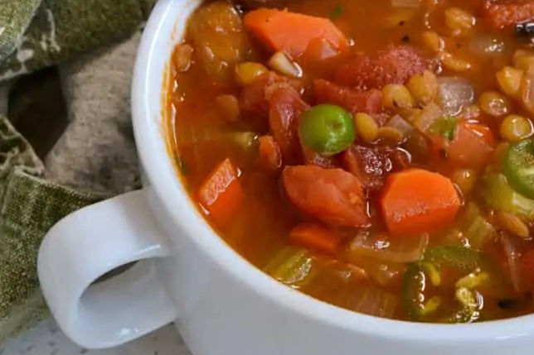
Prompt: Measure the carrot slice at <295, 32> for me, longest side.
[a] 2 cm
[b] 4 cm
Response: [a] 2 cm

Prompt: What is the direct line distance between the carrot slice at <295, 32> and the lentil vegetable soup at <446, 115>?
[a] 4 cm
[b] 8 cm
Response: [a] 4 cm

